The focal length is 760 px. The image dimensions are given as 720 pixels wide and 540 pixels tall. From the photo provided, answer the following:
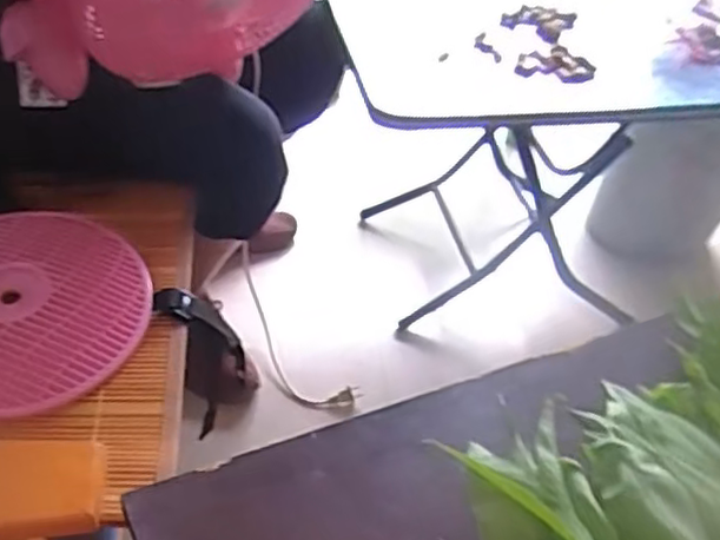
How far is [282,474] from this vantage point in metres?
0.454

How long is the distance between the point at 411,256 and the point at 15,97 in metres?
0.926

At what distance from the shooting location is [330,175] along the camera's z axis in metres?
1.527

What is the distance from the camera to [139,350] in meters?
0.675

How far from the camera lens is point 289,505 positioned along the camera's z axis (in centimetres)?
43.8

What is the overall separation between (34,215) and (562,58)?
2.088ft

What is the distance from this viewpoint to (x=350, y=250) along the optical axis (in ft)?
5.285

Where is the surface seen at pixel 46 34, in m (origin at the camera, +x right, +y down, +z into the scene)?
(-0.352, -0.261, 0.851)

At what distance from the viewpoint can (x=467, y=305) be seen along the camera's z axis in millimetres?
1389

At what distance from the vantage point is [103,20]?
826 mm

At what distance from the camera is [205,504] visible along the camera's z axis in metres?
0.427

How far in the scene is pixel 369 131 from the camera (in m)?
1.479

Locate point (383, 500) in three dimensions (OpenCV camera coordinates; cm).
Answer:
(1.3, 13.9, 45.4)

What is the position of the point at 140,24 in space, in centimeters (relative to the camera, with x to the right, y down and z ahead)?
(-22.8, -24.8, 80.2)
